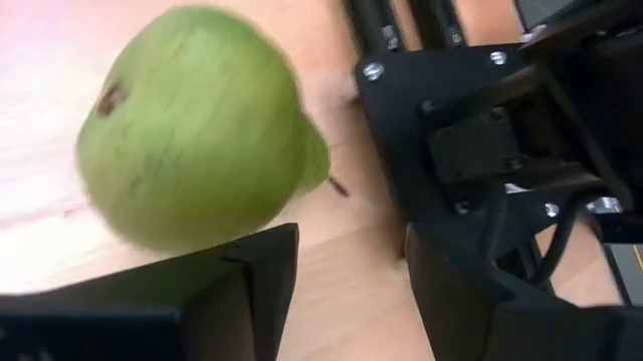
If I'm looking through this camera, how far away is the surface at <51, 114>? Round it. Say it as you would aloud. Five inches.
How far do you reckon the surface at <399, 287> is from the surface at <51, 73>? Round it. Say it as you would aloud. Seven inches.
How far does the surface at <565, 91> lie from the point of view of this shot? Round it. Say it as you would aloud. Four inches.
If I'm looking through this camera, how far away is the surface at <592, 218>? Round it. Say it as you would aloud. Ten inches.
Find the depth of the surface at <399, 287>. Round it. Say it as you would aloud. Seven inches.
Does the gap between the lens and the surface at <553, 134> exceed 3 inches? Yes.
